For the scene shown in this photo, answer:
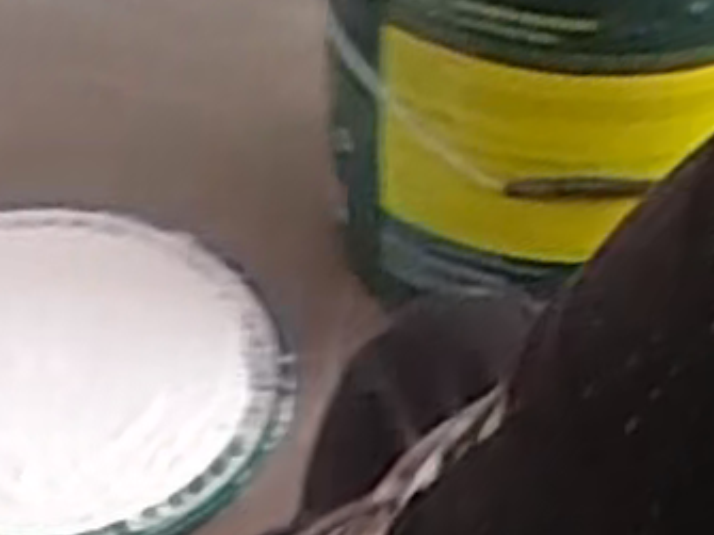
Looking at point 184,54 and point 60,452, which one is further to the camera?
point 184,54

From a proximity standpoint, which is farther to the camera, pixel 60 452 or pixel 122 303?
pixel 122 303

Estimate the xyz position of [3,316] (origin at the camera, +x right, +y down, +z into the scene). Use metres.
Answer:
(-0.222, 0.031, 1.048)

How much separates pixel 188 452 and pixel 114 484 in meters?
0.048

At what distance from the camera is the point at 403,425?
2.032 feet

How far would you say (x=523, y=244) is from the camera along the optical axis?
101.3cm

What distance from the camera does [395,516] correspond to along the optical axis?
30.1 cm

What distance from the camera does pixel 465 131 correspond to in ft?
3.177

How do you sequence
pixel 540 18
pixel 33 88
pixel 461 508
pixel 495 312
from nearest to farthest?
1. pixel 461 508
2. pixel 495 312
3. pixel 540 18
4. pixel 33 88

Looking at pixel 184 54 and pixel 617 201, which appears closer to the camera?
pixel 617 201

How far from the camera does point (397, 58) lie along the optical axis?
3.152 feet

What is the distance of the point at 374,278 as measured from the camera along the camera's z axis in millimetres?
1088

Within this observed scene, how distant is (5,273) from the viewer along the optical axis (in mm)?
1094

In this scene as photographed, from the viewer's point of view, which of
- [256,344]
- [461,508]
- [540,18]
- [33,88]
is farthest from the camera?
[33,88]

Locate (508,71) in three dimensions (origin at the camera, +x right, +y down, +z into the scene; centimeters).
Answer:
(8.3, -10.8, 93.9)

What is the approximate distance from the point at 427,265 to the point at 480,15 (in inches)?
7.54

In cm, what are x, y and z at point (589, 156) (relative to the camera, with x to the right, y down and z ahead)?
(13.0, -6.3, 97.0)

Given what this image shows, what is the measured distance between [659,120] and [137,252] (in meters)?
0.362

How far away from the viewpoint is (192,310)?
1.074m

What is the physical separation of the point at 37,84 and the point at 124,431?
20.57 inches

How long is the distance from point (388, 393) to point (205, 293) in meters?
0.465

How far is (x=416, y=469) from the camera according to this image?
0.307 meters

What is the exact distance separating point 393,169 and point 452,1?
0.140m
